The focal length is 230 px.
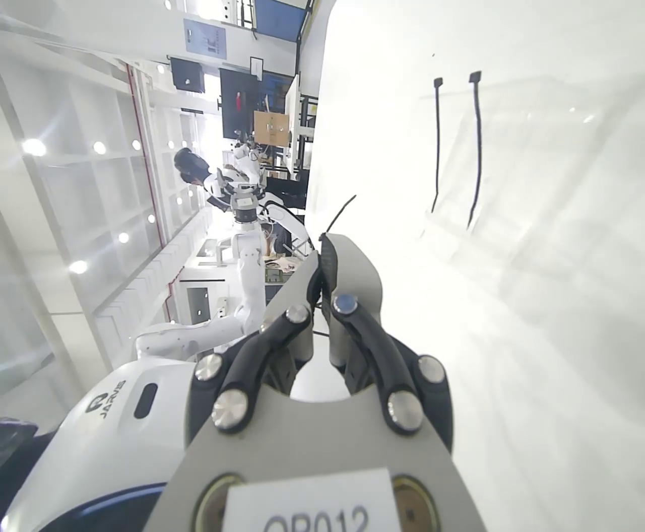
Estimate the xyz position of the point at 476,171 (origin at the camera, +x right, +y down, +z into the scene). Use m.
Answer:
(0.099, -0.056, 0.157)

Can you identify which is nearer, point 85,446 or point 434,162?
point 434,162

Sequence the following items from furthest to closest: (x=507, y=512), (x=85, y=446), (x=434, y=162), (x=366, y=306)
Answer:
(x=85, y=446) > (x=434, y=162) > (x=507, y=512) > (x=366, y=306)

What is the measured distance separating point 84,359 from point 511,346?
208.49 inches

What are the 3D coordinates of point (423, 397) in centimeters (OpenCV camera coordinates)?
(2.5, 4.2, 6.3)

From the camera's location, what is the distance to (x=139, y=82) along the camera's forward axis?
3.85 m

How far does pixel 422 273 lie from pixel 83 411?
24.75 inches

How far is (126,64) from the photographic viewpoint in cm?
356.2

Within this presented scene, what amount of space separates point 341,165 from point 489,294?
1.242 feet

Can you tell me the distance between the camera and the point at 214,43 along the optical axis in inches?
138.45

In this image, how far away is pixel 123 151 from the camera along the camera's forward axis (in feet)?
13.07

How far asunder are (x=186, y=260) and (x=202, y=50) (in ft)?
13.05

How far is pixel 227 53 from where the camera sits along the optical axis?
3.60m

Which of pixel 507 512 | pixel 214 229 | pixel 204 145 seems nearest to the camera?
pixel 507 512

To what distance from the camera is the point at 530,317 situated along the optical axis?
0.12 metres

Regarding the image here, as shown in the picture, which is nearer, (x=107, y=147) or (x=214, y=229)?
(x=107, y=147)

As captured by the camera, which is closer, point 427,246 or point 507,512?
point 507,512

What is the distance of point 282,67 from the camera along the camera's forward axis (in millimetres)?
3884

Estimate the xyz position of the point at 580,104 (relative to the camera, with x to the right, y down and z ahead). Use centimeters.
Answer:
(11.4, -6.8, 10.4)

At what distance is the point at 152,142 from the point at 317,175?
5.31 m

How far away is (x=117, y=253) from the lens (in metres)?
3.92

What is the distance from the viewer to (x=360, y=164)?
1.194 ft

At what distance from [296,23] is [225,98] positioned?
1.88m
